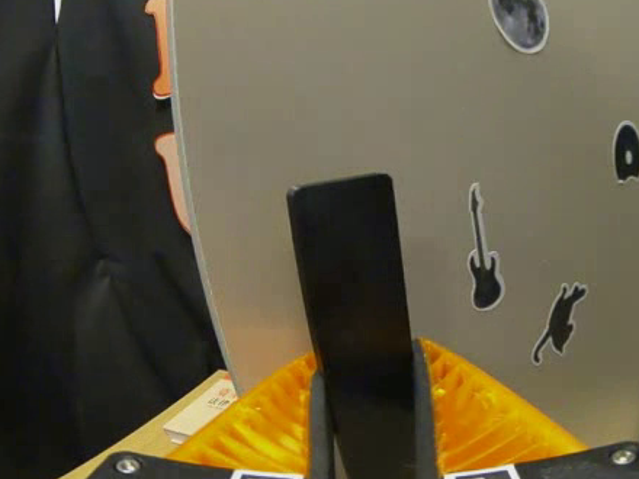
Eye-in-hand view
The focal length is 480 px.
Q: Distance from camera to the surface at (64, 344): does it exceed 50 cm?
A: Yes
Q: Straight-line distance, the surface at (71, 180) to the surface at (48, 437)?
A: About 71.3 cm
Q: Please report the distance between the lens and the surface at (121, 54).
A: About 98.2 cm
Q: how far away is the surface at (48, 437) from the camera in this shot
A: About 88.2 cm
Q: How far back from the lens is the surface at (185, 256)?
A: About 101.9 cm
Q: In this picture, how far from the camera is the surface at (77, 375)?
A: About 97.2 cm
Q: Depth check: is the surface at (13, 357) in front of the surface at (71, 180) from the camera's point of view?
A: Yes
